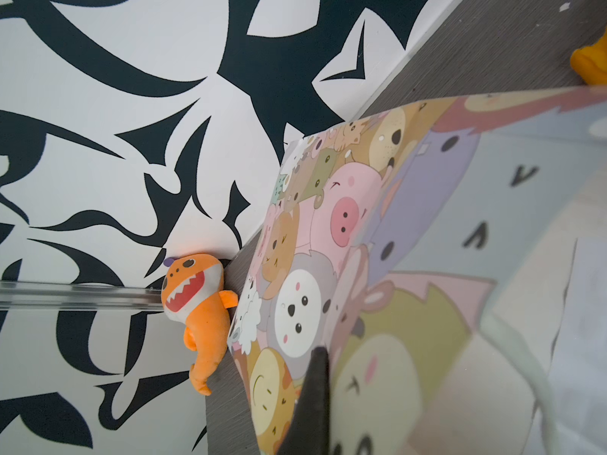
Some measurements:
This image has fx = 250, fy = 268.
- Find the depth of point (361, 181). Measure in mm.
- 155 mm.
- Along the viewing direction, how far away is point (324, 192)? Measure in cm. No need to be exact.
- 19 cm.
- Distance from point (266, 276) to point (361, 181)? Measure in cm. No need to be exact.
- 12 cm.
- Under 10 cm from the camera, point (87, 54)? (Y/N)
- N.
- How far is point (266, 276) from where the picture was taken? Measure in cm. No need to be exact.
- 23 cm.
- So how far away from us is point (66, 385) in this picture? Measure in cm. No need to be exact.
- 48 cm.
